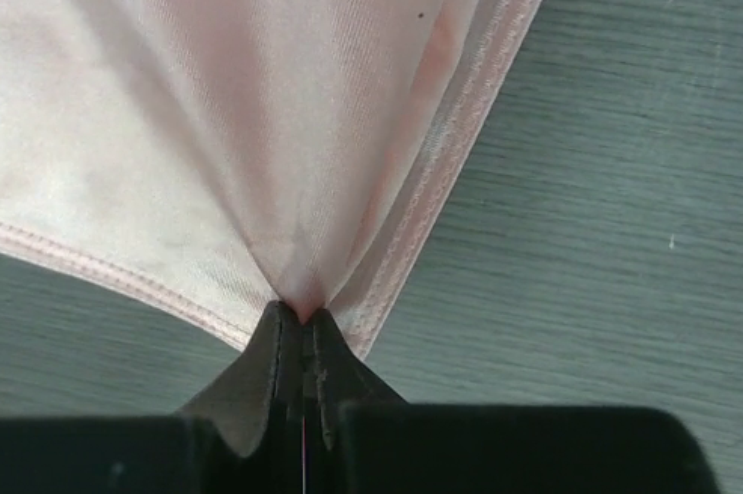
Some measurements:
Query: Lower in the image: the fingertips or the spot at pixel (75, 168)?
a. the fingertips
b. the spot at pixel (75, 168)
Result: a. the fingertips
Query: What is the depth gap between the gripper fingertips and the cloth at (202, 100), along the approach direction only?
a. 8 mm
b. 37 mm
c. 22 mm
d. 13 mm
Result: b. 37 mm
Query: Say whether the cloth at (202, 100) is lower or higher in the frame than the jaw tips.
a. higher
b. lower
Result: a. higher
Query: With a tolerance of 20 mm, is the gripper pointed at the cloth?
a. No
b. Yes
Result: a. No
